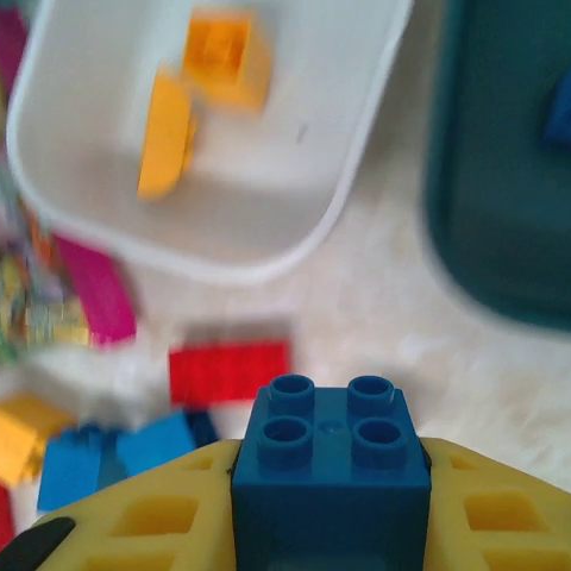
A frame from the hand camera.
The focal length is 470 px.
Q: If you flipped this picture across its horizontal axis, on which side of the red lego @ <209, 375> would the blue brick @ <331, 481> be: right or left?
A: Right
Q: Which side of the red lego @ <209, 375>, right or left from the camera's view, is farther from the blue brick @ <331, 481> for a hand to reach in?
A: Left
Q: Suppose a depth-based mist overlay is applied to the picture. Which of the blue brick @ <331, 481> or the red lego @ <209, 375> would be hidden more by the mist?
A: The red lego
